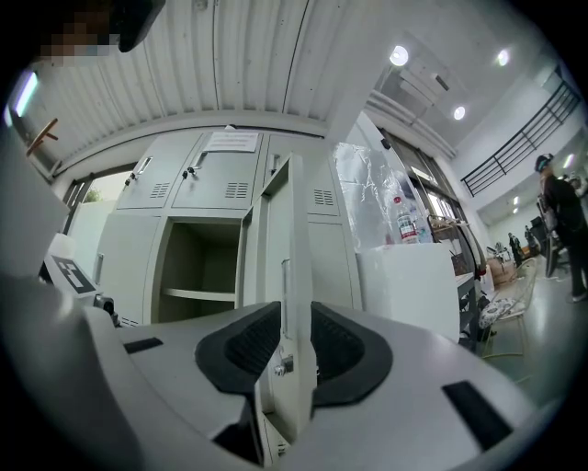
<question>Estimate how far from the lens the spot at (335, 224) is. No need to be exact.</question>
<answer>44 cm</answer>
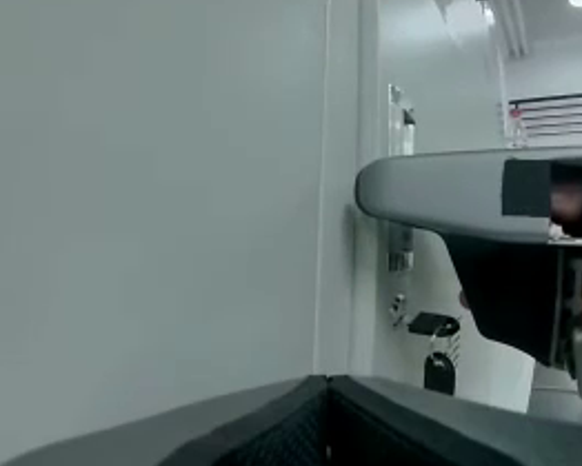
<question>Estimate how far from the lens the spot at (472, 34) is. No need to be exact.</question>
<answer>42 cm</answer>
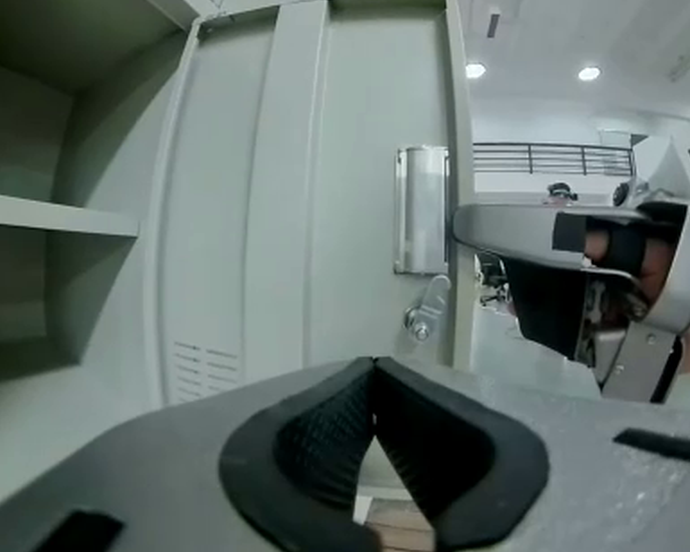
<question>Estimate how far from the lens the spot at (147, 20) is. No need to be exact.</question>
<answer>19 cm</answer>
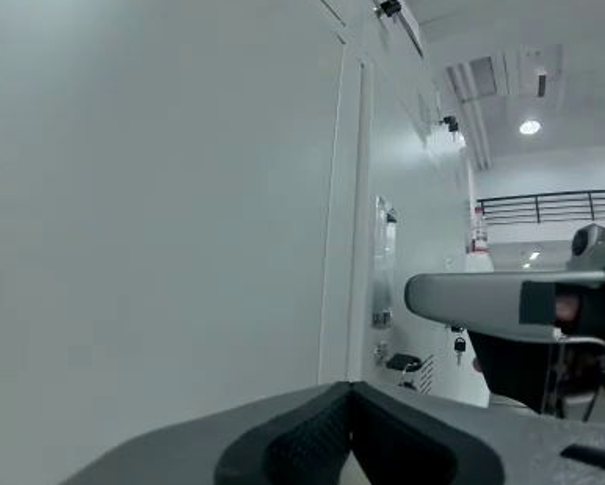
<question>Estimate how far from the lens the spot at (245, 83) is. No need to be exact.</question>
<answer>11 cm</answer>
